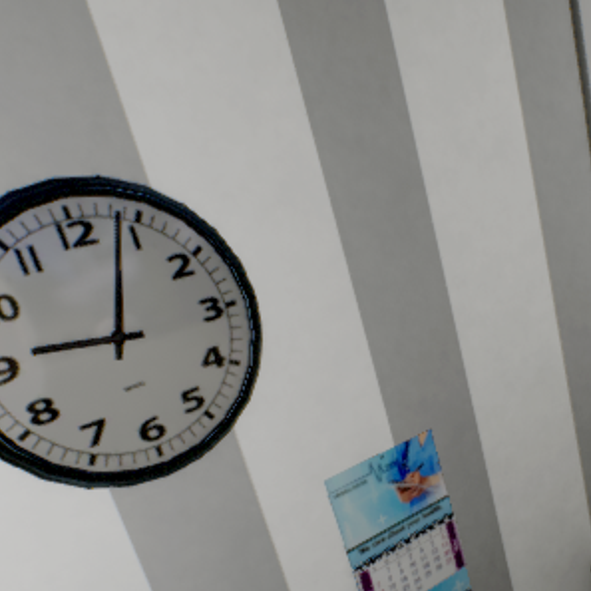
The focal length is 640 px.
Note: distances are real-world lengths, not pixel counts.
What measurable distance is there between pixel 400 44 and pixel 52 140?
2.75 feet

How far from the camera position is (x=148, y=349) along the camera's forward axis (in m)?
1.32

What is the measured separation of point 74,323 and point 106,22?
57 cm

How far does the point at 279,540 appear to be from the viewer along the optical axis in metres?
1.47

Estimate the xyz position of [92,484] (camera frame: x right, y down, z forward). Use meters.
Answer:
(-0.38, 0.37, 1.26)

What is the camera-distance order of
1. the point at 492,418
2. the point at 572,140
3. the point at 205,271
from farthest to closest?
1. the point at 572,140
2. the point at 492,418
3. the point at 205,271

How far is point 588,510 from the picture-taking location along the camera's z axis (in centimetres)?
193

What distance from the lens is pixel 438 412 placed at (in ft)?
5.51

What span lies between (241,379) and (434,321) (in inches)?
22.6

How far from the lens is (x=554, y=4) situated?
189 cm

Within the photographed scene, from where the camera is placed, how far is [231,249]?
4.60ft

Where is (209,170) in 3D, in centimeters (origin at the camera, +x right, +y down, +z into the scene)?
(-16, -24, 145)

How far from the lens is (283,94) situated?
1.53 metres

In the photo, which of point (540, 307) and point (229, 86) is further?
point (540, 307)

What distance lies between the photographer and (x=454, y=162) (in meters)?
1.72

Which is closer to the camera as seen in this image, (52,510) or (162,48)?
(52,510)

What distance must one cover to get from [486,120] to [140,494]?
1292 mm

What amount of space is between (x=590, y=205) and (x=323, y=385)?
1066 mm

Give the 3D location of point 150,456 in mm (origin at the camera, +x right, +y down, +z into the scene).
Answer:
(-283, 330, 1308)

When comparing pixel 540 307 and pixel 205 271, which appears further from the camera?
pixel 540 307

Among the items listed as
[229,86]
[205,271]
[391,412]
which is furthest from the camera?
[391,412]

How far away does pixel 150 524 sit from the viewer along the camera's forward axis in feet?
4.46

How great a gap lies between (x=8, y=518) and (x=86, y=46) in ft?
2.92
